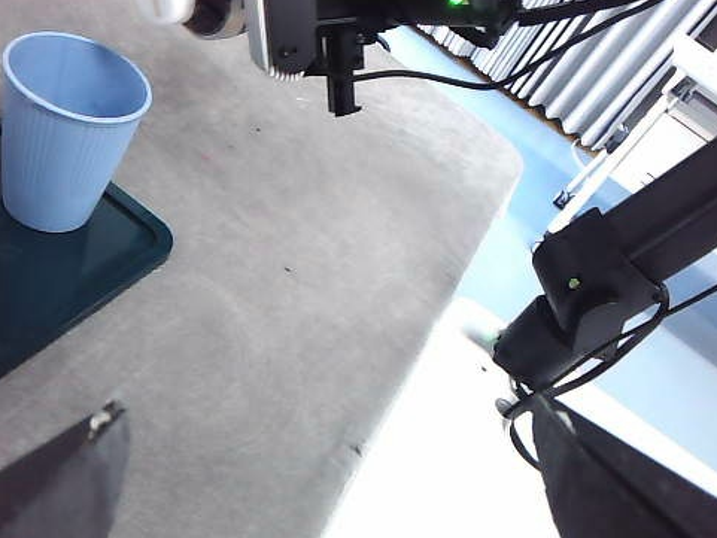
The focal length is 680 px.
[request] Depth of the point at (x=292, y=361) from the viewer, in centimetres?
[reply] 48.0 cm.
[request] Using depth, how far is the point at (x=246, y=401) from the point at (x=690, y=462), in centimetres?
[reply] 43.8 cm.
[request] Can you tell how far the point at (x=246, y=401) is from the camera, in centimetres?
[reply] 43.6 cm.
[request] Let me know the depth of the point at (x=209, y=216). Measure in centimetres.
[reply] 54.1 cm.
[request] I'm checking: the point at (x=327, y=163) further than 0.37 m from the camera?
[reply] Yes.
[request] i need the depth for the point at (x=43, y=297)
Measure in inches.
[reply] 16.1 in.
